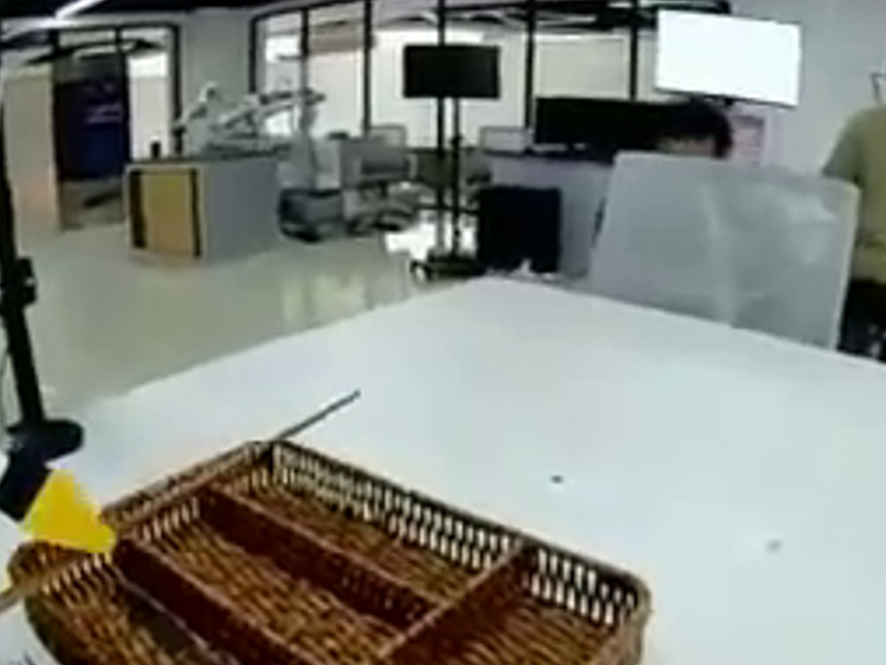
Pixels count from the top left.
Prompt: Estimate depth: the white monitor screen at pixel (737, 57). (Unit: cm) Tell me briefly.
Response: It's roughly 265.0 cm from the lens.

